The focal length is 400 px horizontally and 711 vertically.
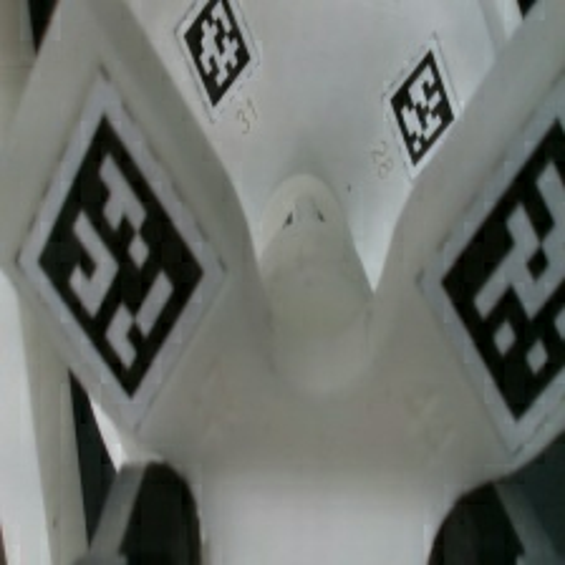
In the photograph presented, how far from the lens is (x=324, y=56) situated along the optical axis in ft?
0.554

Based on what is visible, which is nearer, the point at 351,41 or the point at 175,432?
the point at 175,432

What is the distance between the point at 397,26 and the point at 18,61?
15.5 cm

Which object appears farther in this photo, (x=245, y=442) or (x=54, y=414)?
(x=54, y=414)

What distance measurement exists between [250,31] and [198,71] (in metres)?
0.025

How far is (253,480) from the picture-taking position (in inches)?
2.76

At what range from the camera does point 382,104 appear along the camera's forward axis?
0.565ft

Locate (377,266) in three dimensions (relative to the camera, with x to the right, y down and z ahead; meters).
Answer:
(0.042, -0.003, 0.183)

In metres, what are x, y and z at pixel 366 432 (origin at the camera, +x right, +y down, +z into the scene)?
(0.014, 0.015, 0.068)

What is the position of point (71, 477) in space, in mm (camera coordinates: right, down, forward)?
(-107, 56, 199)

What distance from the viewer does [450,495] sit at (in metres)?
0.070

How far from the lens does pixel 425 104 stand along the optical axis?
0.565 feet

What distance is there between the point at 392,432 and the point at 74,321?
5.2 cm

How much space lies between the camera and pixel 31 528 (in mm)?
188

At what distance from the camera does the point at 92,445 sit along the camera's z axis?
0.201 m

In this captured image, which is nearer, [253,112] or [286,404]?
[286,404]

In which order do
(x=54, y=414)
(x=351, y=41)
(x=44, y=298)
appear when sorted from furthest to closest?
1. (x=54, y=414)
2. (x=351, y=41)
3. (x=44, y=298)

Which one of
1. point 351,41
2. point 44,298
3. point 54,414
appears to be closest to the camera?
point 44,298

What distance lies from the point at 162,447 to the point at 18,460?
157mm

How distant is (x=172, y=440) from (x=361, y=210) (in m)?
0.128

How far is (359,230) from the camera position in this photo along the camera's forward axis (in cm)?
18.0

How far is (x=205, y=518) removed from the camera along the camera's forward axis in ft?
0.238
